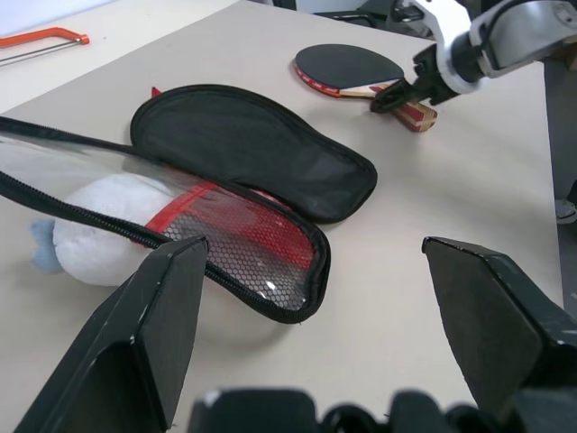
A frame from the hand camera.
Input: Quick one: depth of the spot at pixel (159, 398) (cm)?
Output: 6 centimeters.
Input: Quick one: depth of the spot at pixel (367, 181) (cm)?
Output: 34 centimeters.
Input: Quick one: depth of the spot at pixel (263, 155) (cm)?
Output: 36 centimeters.
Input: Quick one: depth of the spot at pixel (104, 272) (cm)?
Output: 22 centimeters.
